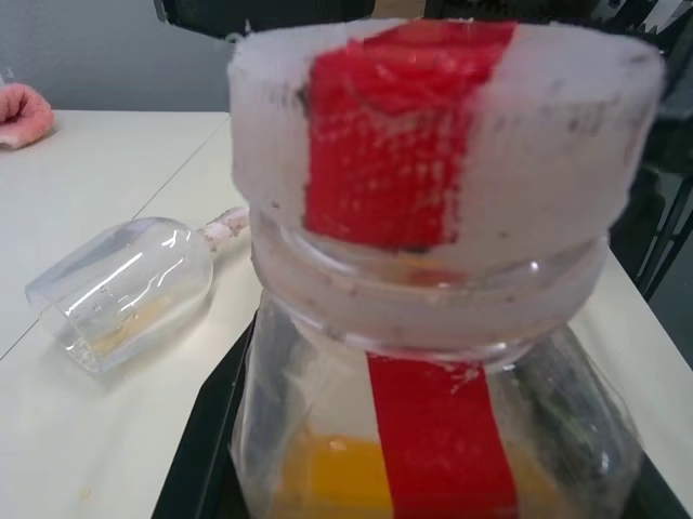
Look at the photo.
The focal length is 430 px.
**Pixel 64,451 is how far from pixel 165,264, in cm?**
Looks like 10.6 cm.

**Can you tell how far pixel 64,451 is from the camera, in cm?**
It's about 21.2 cm away.

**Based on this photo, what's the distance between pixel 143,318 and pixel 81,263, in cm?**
That's roughly 4.4 cm.

